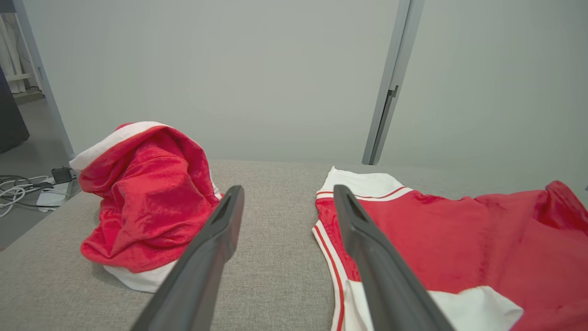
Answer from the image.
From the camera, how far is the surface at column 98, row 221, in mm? 282 mm.
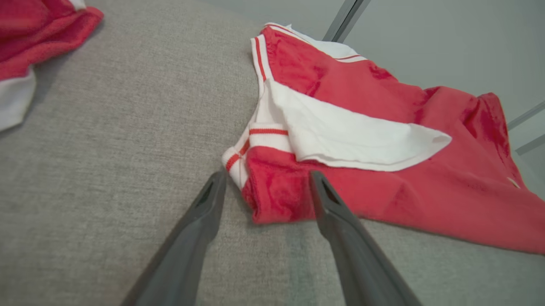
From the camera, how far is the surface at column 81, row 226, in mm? 80 mm.
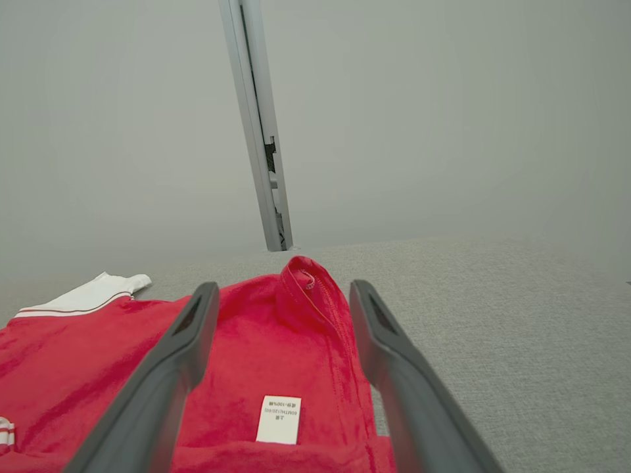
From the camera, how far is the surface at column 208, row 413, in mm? 213 mm.
